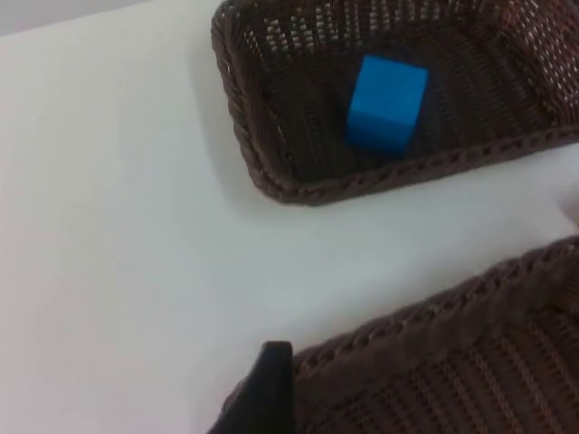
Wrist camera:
The real-world width of the blue plain-faced cube at column 386, row 99 is close to 4.9 cm.
The scene depth at the blue plain-faced cube at column 386, row 99 is 40.8 cm.
